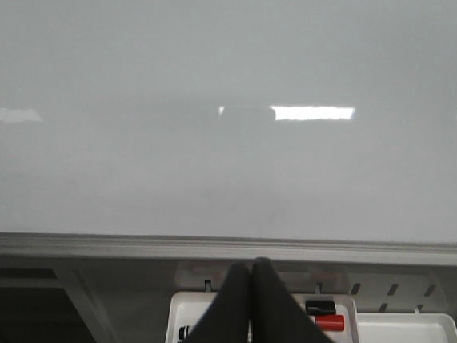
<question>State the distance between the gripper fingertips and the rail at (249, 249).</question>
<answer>0.192 m</answer>
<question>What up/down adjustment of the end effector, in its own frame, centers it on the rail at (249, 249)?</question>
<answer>0.087 m down</answer>
